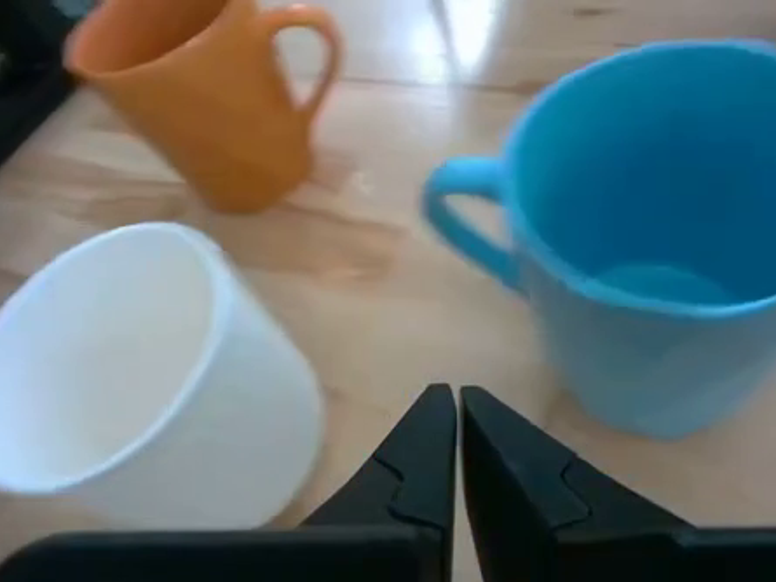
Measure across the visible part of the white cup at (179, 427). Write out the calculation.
Physical span ≈ 11.2 cm
Endpoints: (14, 295), (282, 510)
Span in pixels = sqrt((282 - 14)^2 + (510 - 295)^2) = 344 px
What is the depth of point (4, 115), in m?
0.40
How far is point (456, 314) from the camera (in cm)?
24.1
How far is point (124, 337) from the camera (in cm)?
20.2
